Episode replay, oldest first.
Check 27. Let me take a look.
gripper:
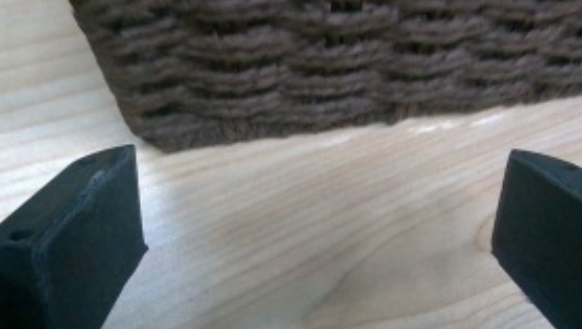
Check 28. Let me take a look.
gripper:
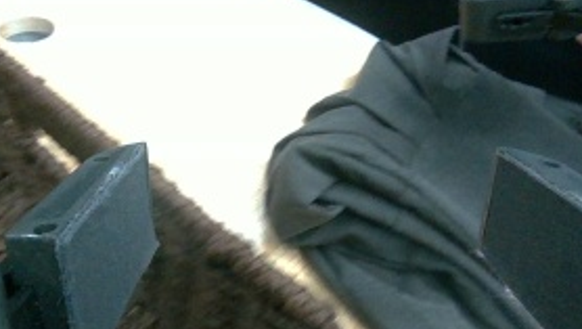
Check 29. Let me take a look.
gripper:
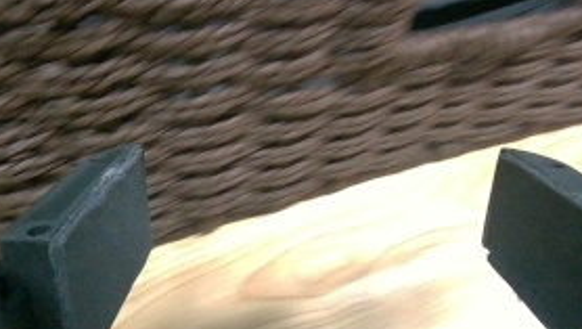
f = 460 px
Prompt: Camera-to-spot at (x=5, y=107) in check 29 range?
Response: 0.127m or so.

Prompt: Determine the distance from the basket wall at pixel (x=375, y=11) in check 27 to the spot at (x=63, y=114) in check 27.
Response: 0.110m or so.

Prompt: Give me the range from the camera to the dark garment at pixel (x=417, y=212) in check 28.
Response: Around 0.252m.

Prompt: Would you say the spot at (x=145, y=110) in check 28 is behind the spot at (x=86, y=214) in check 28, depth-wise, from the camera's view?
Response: yes

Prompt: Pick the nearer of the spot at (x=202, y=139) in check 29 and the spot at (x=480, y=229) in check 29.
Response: Closer: the spot at (x=202, y=139) in check 29

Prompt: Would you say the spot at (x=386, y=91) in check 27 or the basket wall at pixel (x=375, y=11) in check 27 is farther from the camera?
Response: The spot at (x=386, y=91) in check 27 is the more distant one.

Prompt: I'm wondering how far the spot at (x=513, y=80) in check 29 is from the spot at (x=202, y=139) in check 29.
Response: My estimate is 0.126m.

